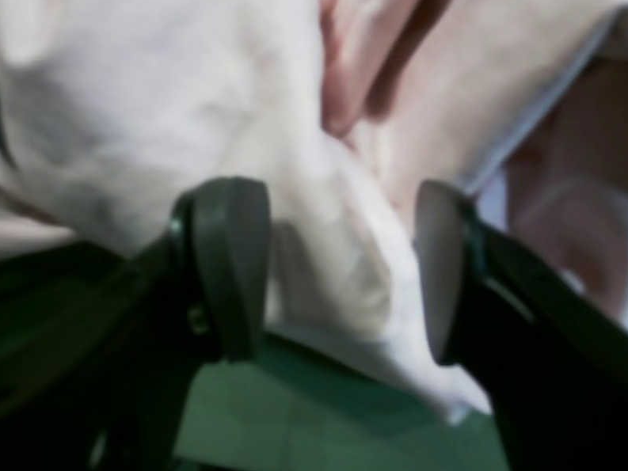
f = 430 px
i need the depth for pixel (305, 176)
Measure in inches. Approximately 5.2 inches.
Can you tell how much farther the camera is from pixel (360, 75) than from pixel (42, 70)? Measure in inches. 1.1 inches farther.
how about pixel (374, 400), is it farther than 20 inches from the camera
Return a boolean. False
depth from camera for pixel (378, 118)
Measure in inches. The depth is 6.9 inches.
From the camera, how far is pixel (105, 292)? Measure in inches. Roughly 3.1 inches.
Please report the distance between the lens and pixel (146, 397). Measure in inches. 3.0 inches, roughly.
